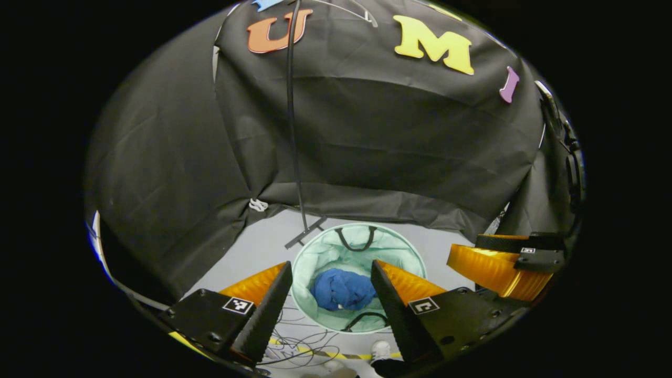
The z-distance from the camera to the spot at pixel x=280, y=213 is 1000 mm.
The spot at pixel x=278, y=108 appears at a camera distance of 606 mm.
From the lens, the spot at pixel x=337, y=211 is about 899 mm away.
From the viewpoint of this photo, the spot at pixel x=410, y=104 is 480 mm away.
